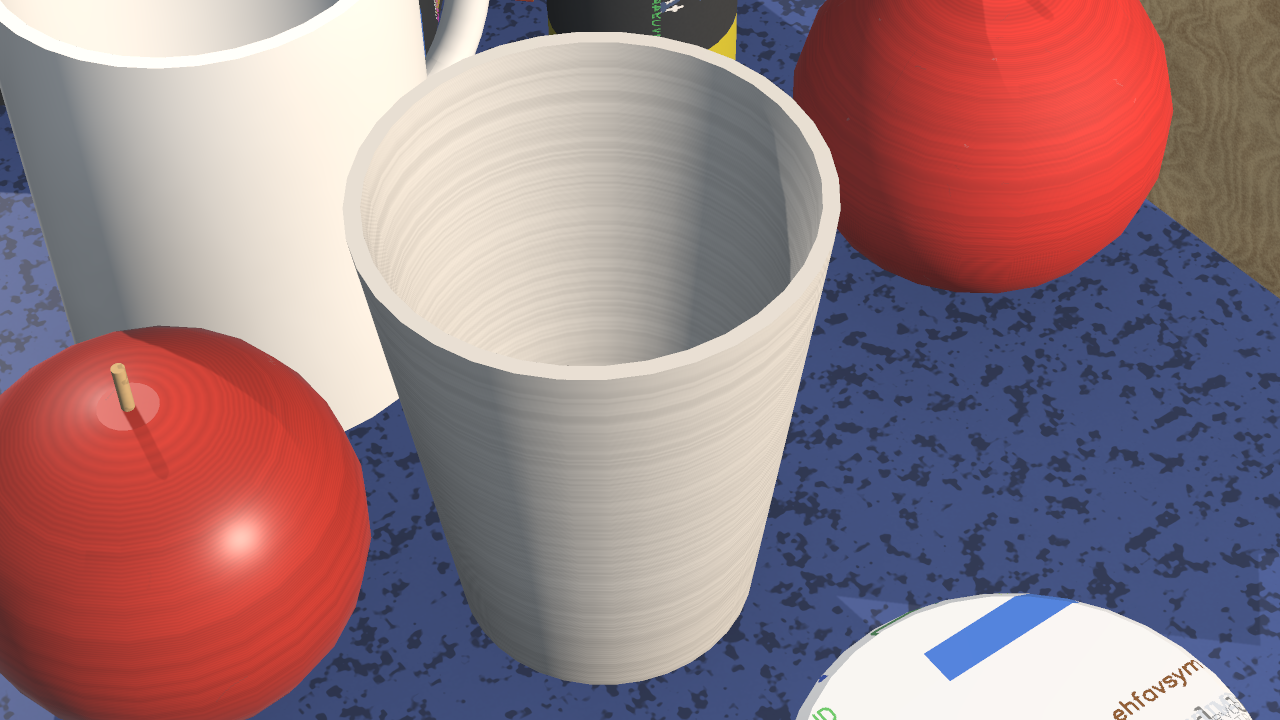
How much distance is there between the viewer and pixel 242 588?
411 millimetres

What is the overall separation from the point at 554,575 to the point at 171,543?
0.228 ft

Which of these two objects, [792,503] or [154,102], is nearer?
[154,102]

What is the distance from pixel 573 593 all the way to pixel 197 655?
2.72 inches

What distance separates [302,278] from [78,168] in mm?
49

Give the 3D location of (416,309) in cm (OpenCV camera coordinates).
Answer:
(-4.2, -0.9, 43.6)

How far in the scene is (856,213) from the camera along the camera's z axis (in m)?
0.498

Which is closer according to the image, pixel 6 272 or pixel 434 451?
pixel 434 451

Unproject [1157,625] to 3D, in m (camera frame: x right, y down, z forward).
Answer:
(0.103, 0.053, 0.469)

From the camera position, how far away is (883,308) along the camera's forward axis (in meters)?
0.527

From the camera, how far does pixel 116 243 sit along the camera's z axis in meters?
0.459

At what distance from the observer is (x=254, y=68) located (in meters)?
0.426

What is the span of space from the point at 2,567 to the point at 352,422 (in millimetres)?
109

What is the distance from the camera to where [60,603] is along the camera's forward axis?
407 millimetres

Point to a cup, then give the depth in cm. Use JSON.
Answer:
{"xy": [597, 265], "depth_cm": 46.3}

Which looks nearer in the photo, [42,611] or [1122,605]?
[42,611]

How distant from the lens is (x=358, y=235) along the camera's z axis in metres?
0.396

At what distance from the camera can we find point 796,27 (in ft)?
1.943
